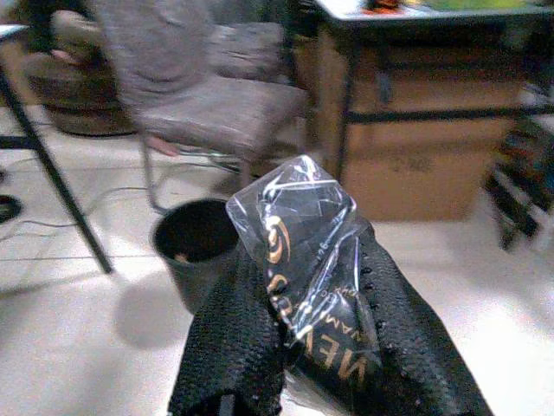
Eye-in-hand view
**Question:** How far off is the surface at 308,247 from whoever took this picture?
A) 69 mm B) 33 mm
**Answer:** A

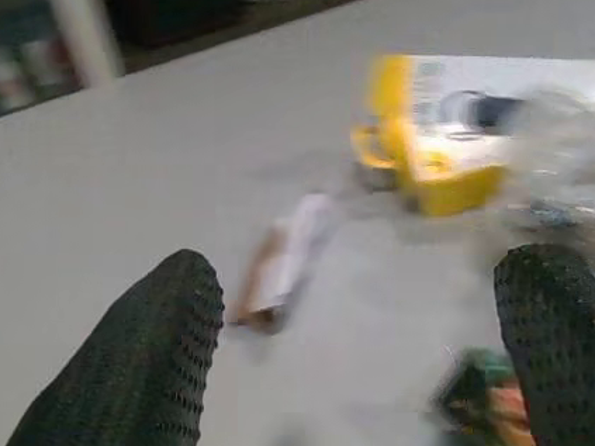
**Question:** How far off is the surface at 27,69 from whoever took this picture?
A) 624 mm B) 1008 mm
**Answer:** B

